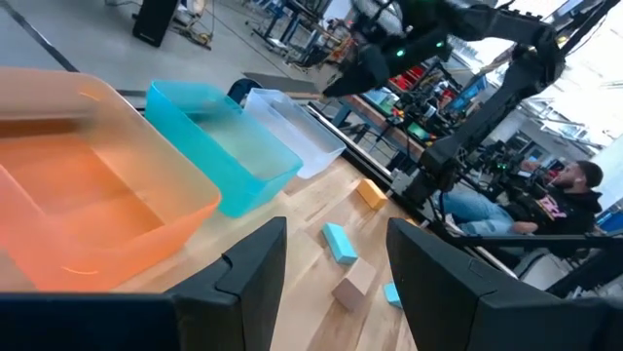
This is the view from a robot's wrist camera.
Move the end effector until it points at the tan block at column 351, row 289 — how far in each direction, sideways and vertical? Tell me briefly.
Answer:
Move the gripper 31 millimetres right and 180 millimetres down.
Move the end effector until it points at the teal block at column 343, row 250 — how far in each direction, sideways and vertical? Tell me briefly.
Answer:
Move the gripper 28 millimetres right and 179 millimetres down.
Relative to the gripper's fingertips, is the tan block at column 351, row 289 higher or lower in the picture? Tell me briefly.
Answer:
The tan block at column 351, row 289 is lower in the picture.
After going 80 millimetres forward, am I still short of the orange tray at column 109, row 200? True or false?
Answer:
True
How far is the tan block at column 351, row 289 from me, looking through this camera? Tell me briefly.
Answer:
351 millimetres.
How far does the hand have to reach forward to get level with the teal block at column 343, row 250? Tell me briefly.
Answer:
Close to 269 millimetres.
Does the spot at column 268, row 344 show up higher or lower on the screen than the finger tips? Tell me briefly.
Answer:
The spot at column 268, row 344 is lower in the 2D image.
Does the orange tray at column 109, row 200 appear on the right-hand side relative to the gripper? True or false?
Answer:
False
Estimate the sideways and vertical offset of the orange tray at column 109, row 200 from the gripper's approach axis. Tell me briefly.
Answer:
It's 196 millimetres left and 60 millimetres down.
